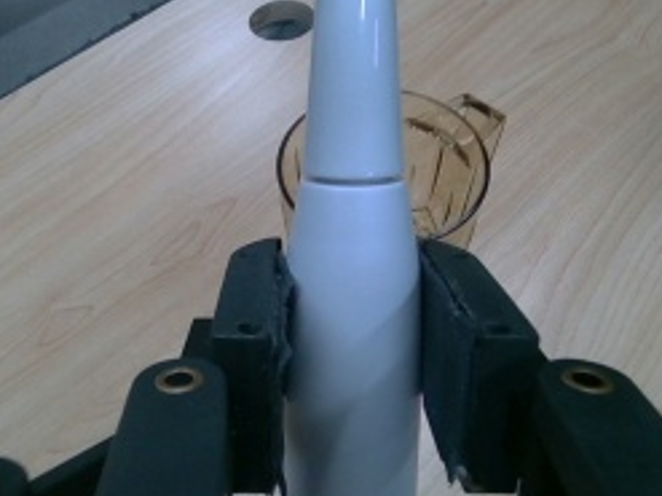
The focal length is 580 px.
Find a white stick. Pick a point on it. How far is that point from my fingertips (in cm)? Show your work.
Where the fingertips would meet: at (339, 293), depth ≈ 11.4 cm
White stick: at (355, 261), depth ≈ 9.0 cm
Forward = object depth − fingertip depth = 9.0 − 11.4 = -2.4 cm
Right of the fingertips ≈ 0.0 cm
Down from the fingertips ≈ -0.6 cm
Straight-line distance = √(forward² + right² + down²) = √((-2.4)² + 0.0² + (-0.6)²) = 2.5 cm
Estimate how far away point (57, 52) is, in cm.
139.6
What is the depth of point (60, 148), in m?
0.371
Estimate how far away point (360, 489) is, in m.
0.098
